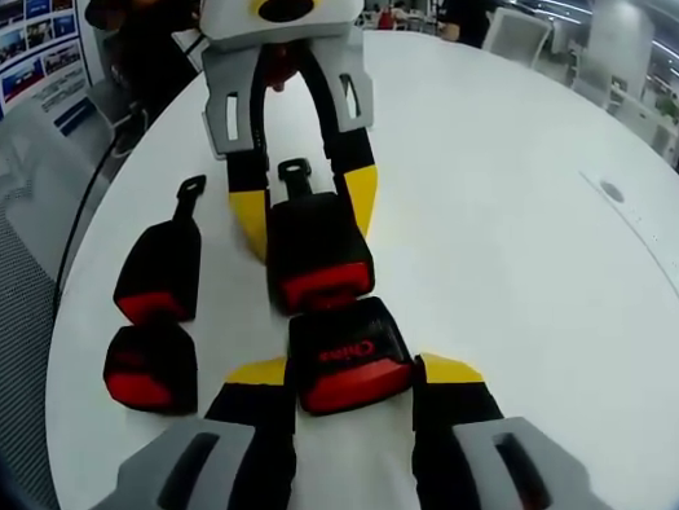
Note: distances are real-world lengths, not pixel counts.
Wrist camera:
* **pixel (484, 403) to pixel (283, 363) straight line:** 7 centimetres
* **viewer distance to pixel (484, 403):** 7 centimetres
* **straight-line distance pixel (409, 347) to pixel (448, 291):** 4 centimetres
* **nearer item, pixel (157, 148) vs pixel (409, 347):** Pixel (409, 347)
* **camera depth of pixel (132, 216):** 21 centimetres
